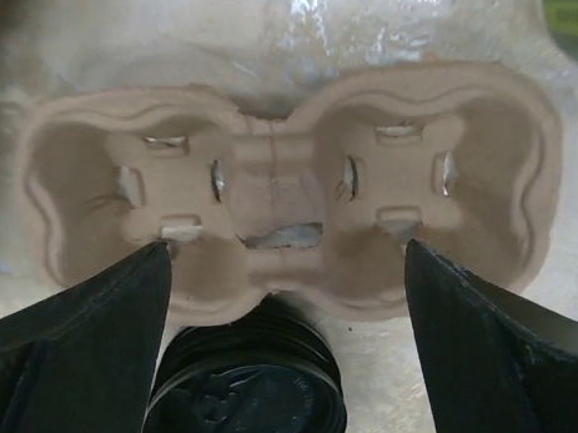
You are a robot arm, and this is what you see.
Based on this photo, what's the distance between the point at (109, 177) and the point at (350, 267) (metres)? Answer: 0.121 m
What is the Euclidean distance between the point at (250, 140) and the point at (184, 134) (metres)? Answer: 0.049 m
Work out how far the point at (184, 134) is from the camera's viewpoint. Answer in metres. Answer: 0.218 m
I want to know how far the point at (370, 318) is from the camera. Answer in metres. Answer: 0.206 m
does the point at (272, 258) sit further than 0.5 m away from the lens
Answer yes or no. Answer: no
